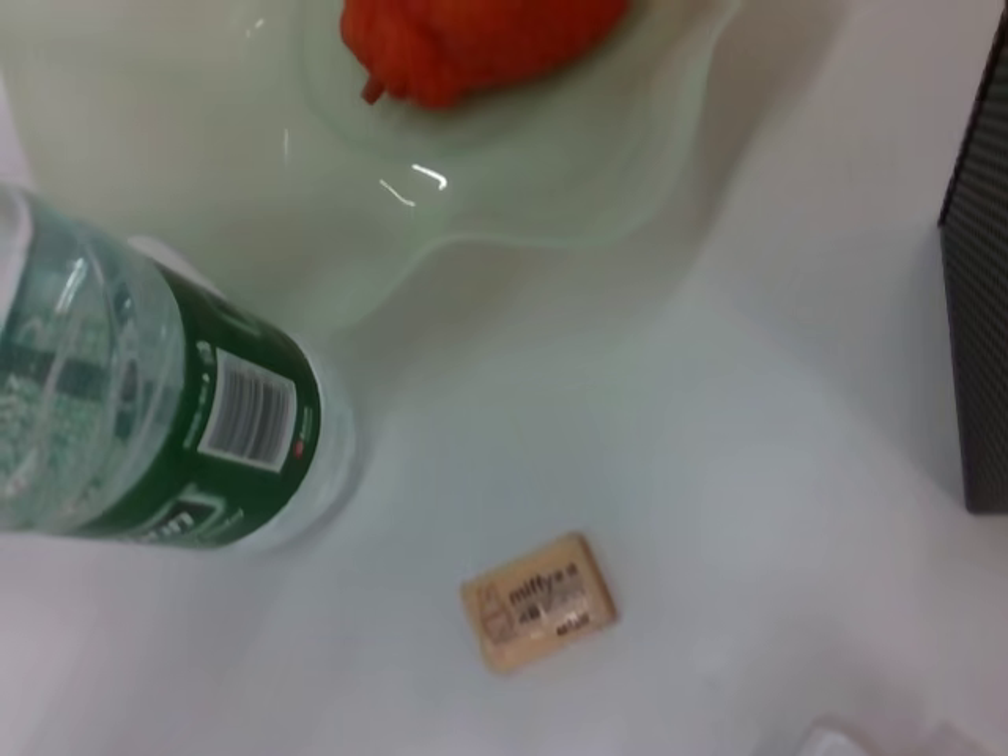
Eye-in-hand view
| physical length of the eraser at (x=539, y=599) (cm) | 3 |
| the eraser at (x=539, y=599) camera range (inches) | 9 |
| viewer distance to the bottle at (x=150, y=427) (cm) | 17 |
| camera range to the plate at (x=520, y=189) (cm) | 26 |
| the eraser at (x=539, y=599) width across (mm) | 22 |
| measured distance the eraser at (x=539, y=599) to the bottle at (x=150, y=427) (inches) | 4 |
